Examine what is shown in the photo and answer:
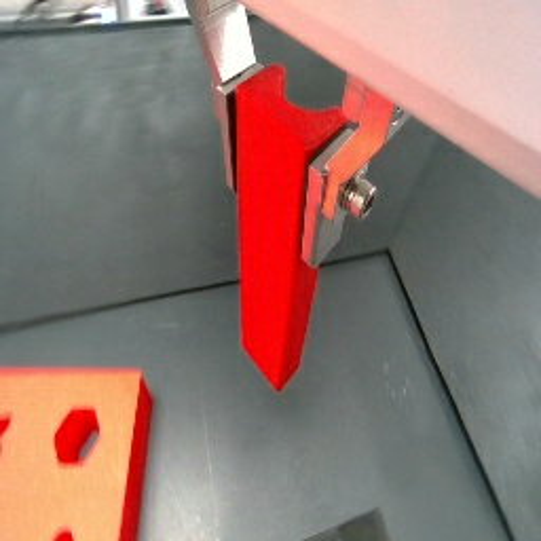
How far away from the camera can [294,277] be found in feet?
0.51

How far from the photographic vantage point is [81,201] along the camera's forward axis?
0.34 metres

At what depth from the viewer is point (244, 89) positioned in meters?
0.13

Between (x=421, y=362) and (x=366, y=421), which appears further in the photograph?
(x=421, y=362)

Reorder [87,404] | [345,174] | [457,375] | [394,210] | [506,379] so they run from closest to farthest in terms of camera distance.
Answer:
[345,174]
[87,404]
[506,379]
[457,375]
[394,210]

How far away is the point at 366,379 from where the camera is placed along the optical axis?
0.35 metres

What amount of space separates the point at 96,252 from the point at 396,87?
0.35 meters

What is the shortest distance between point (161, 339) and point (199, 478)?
11.6 centimetres

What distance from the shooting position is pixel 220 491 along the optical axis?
0.29 meters

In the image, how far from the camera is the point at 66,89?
0.32 metres

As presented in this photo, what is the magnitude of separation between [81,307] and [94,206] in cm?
8.4

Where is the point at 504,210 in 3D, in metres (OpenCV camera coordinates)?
(0.252, -0.048, 0.344)

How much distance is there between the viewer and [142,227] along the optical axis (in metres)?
0.35

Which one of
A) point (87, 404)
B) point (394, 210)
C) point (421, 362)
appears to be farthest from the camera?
point (394, 210)

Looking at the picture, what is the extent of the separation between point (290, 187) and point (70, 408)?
244 mm

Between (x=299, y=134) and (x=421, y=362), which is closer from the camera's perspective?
(x=299, y=134)

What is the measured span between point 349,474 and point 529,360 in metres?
0.18

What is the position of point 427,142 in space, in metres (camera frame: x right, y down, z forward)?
(0.202, -0.118, 0.404)

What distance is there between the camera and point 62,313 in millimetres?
352

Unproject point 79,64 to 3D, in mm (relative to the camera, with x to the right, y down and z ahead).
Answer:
(-179, -149, 315)

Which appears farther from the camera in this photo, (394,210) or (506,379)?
(394,210)

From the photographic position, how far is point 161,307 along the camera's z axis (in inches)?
14.60

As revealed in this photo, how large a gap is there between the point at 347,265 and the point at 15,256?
367 mm
